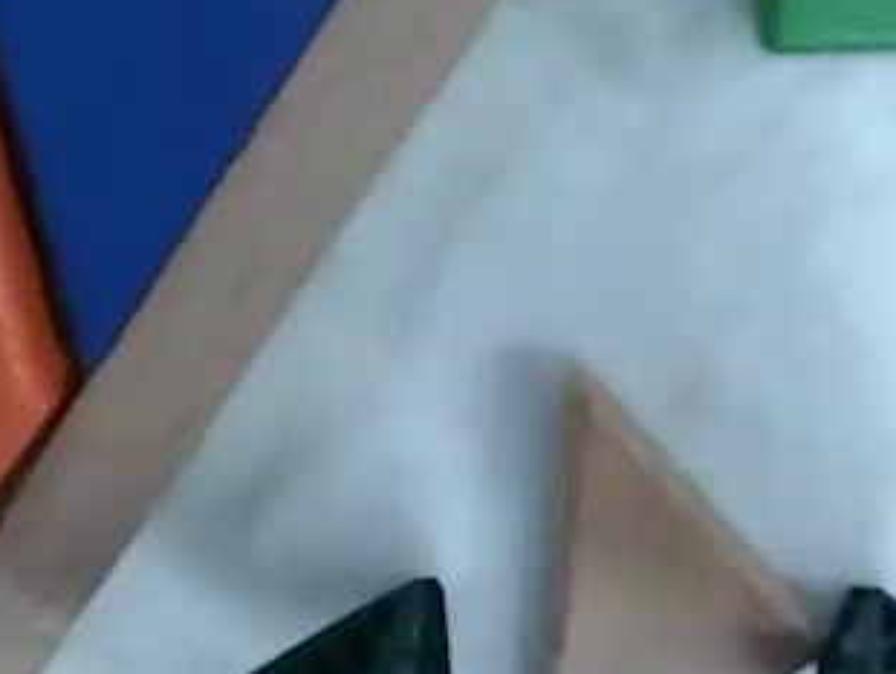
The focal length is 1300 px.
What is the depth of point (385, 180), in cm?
10.3
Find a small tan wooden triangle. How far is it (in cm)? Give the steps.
Location: (677, 629)
Edges: (557, 616), (810, 639)
Apparent size = √((810 − 557)² + (639 − 616)²) = 254 px
True size ≈ 2.3 cm
Distance from the camera = focal length × true size ÷ apparent size = 1300 × 2.3 ÷ 254 = 11.8 cm
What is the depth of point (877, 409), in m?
0.111
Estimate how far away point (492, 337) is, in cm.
10.8
